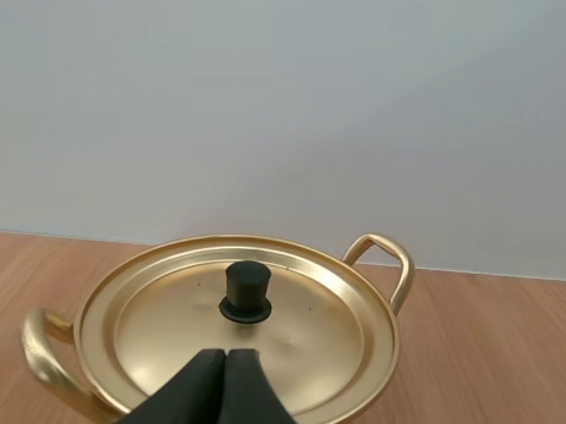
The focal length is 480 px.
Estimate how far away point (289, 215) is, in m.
0.428
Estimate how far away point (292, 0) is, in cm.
33.8
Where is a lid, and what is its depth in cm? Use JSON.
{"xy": [280, 298], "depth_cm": 26.5}
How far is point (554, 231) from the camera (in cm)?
43.3
